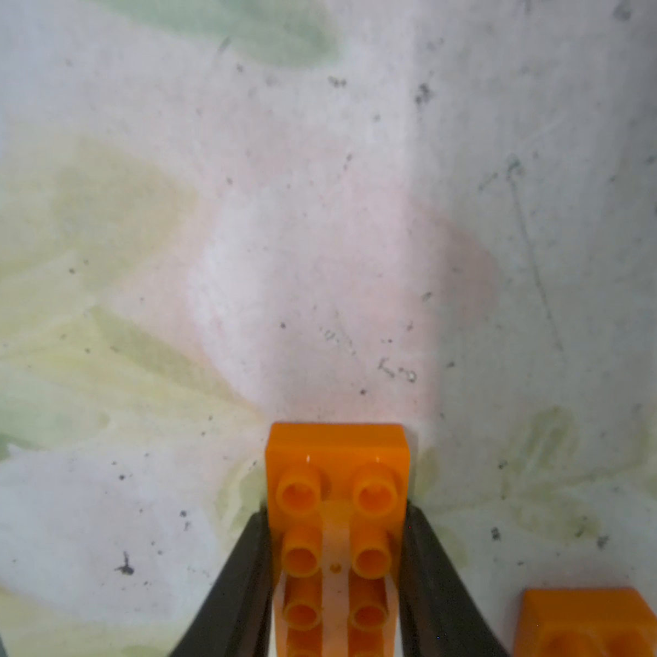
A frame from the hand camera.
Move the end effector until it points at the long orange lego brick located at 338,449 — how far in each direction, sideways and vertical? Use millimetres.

1 mm right and 28 mm up

